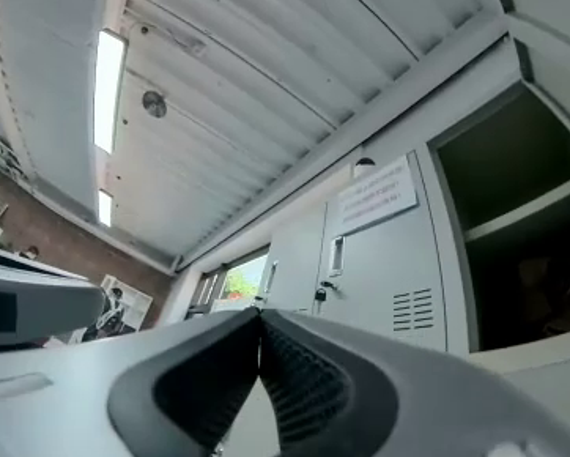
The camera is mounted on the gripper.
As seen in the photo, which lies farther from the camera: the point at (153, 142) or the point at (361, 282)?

point at (153, 142)

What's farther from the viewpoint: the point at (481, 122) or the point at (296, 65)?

point at (296, 65)

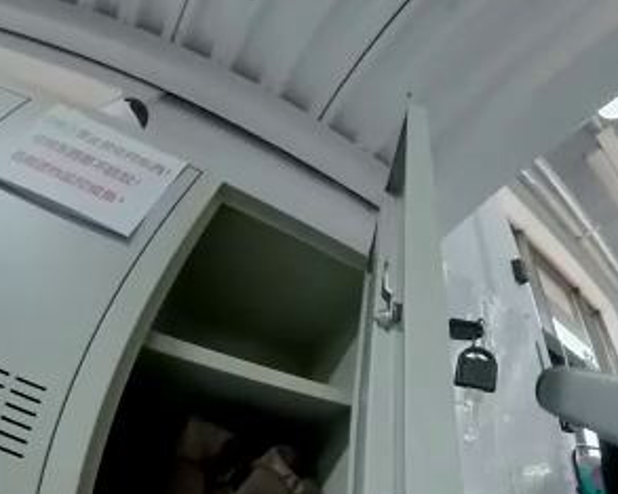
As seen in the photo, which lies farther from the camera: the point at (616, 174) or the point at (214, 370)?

point at (616, 174)

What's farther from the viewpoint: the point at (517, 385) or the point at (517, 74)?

point at (517, 74)

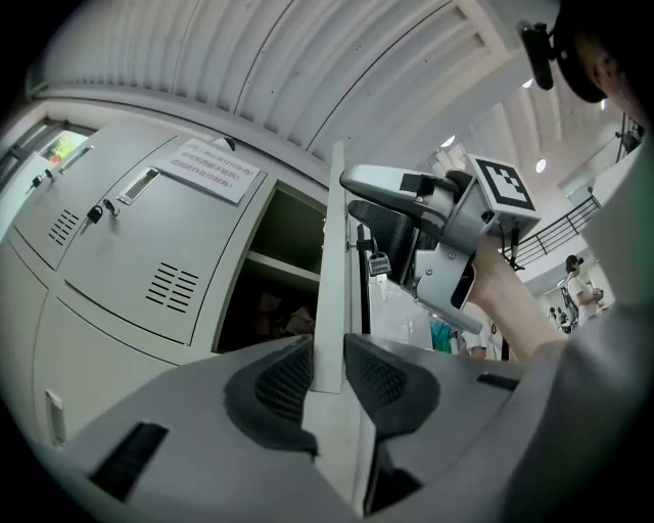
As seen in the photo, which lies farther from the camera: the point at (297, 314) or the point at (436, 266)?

point at (297, 314)

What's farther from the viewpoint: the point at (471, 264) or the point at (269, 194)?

point at (269, 194)

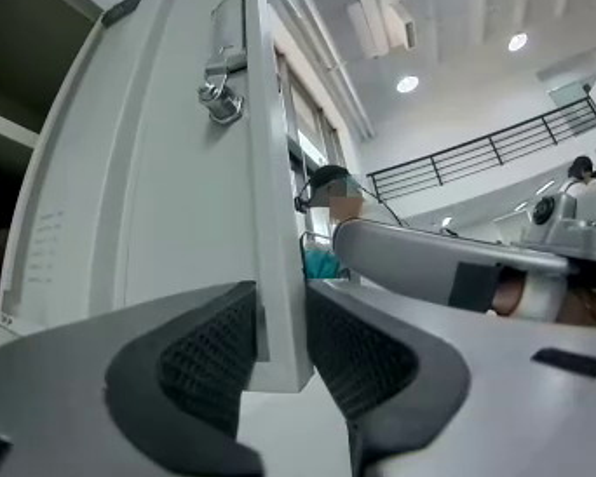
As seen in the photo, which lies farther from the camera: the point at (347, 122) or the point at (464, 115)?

point at (347, 122)

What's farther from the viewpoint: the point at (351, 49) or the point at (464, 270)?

point at (351, 49)

